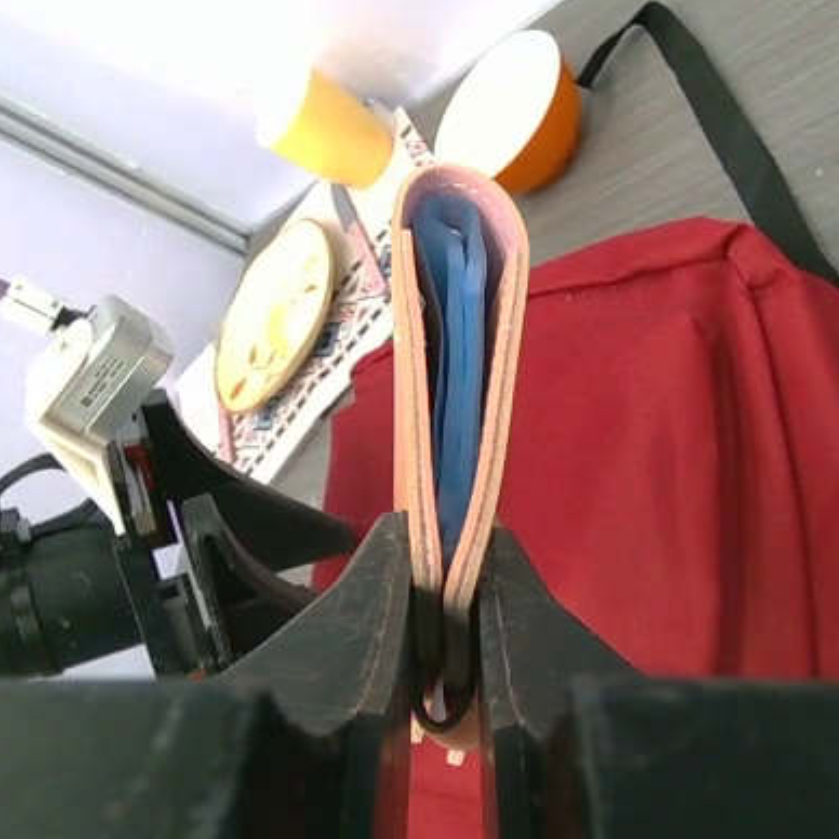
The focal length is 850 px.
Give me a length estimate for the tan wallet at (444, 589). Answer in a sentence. End to end, the tan wallet at (444, 589) spans about 0.082 m.
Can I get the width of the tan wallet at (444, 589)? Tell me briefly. The width of the tan wallet at (444, 589) is 0.016 m.
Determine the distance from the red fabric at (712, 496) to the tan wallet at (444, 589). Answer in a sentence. The distance of the red fabric at (712, 496) from the tan wallet at (444, 589) is about 0.214 m.
